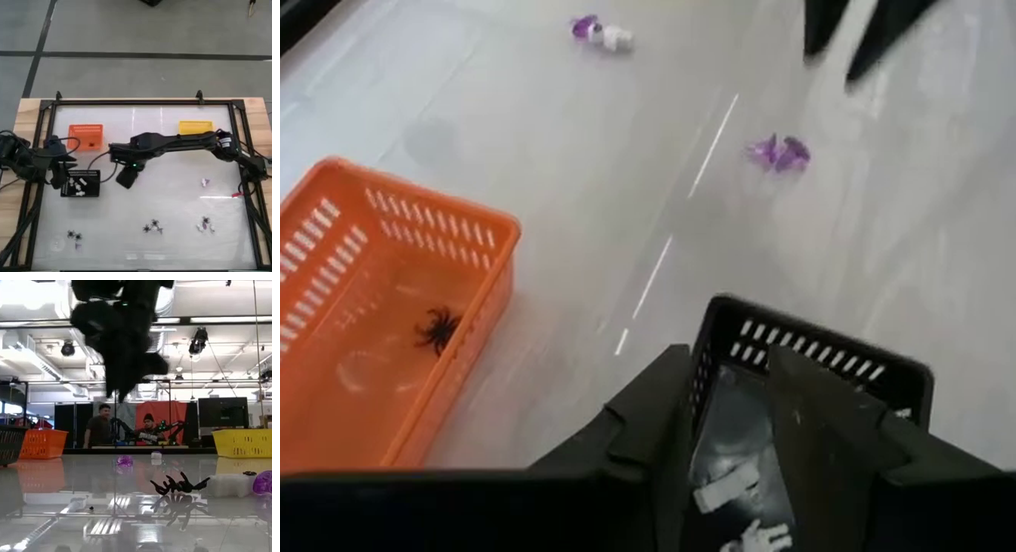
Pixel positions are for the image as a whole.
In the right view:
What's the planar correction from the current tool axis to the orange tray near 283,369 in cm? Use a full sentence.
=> For a straight-on approach to the orange tray near 283,369, shift the end effector 21.6 centimeters to the left and 7.2 centimeters down.
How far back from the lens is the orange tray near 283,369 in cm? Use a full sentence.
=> The orange tray near 283,369 has a depth from the camera of 25.0 centimeters.
